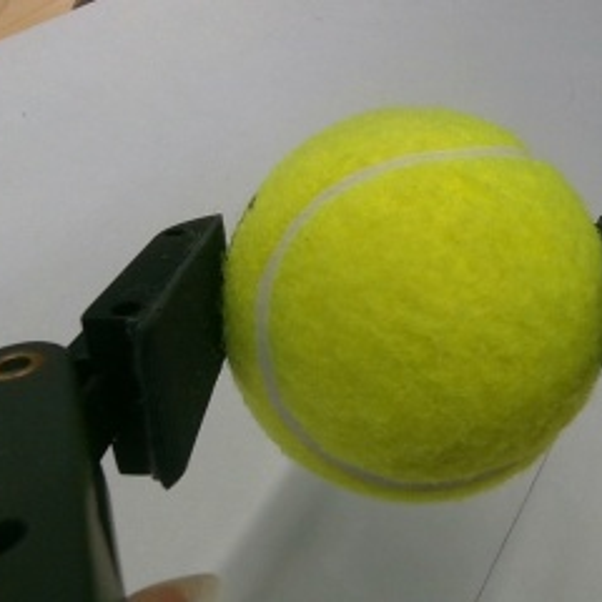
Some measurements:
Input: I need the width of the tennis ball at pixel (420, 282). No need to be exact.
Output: 6cm.
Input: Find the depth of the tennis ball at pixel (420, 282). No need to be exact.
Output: 8cm.
